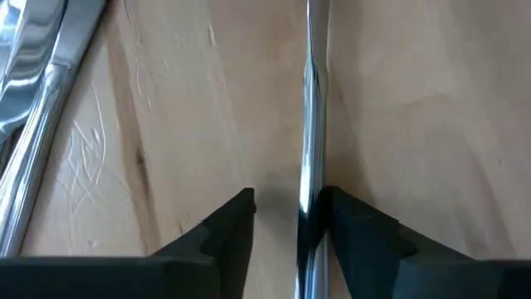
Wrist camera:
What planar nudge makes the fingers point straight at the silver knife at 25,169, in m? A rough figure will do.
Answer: left 0.11; up 0.01
